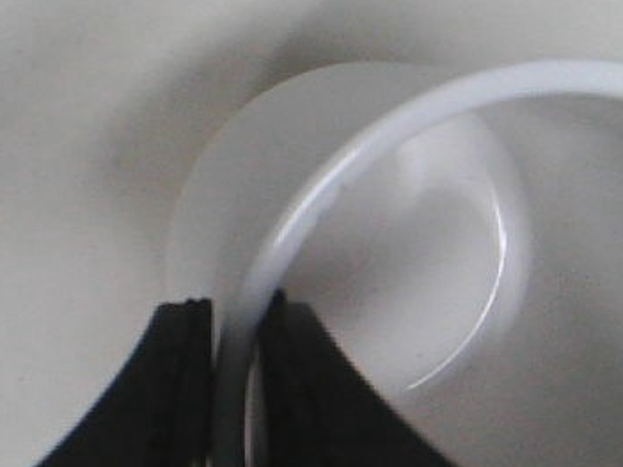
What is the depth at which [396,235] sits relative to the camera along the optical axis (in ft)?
0.636

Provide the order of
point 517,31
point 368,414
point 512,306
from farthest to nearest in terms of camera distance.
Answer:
1. point 517,31
2. point 512,306
3. point 368,414

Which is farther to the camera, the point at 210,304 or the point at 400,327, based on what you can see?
the point at 400,327

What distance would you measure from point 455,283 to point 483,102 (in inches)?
3.66

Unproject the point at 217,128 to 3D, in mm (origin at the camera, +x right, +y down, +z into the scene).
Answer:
(-23, -25, 207)

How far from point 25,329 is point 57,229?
0.024 metres

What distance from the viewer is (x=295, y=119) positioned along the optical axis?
0.184 metres

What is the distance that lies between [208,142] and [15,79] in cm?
4.8

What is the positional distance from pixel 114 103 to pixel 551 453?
120 mm

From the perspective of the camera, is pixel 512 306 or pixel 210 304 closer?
pixel 210 304

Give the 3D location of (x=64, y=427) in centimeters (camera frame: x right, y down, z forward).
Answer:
(-5.8, 4.5, 20.5)

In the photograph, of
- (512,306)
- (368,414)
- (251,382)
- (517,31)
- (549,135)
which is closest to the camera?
(368,414)

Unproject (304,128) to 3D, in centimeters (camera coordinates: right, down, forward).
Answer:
(-0.1, -2.1, 17.7)

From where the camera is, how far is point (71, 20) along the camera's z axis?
0.200 meters

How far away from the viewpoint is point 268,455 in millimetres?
101

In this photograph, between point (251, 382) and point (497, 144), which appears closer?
point (251, 382)

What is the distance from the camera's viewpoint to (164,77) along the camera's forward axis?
20.5 centimetres

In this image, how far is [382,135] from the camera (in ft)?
0.340

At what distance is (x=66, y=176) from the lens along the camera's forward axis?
20.3 cm

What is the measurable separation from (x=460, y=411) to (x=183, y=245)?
0.233 ft

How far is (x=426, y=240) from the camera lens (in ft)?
0.638

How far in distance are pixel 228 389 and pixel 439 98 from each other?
4.4 cm

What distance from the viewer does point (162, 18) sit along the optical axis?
0.204m
